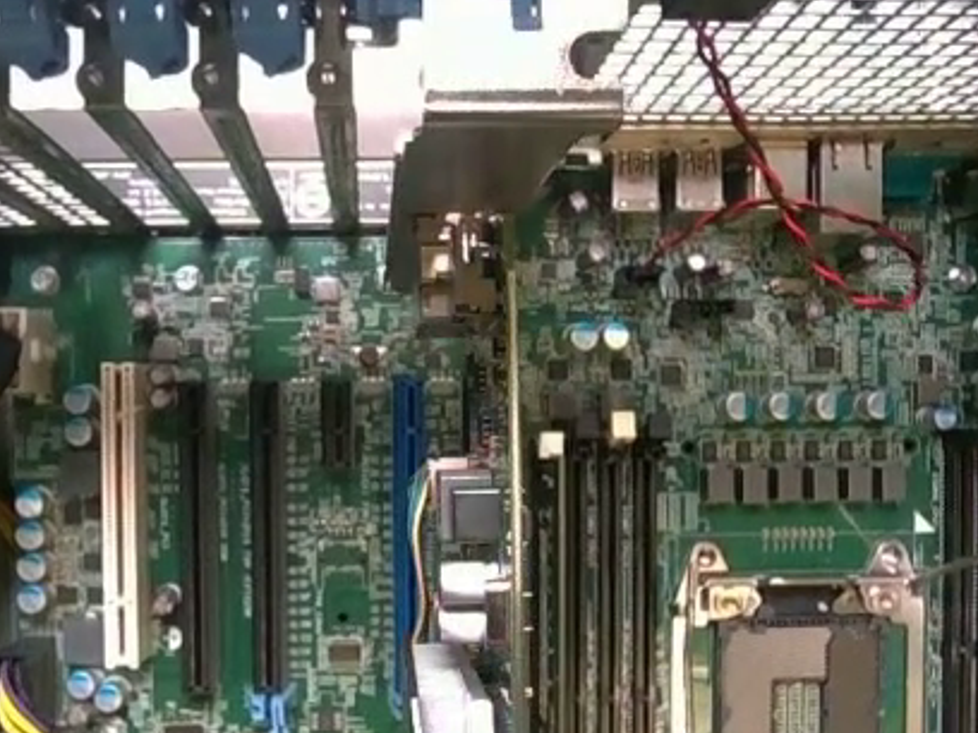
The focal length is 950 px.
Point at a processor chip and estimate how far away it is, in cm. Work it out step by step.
Location: (797, 688)
Edge pixels: (715, 715), (878, 715)
Span in pixels = 878 - 715 = 163 px
Real span ~ 4.9 cm
Depth = focal length * real span / span in pixels = 950 * 4.9 / 163 = 28.6 cm
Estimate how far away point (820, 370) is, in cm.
27.9
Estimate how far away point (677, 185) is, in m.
0.26
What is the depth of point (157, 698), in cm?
27.8
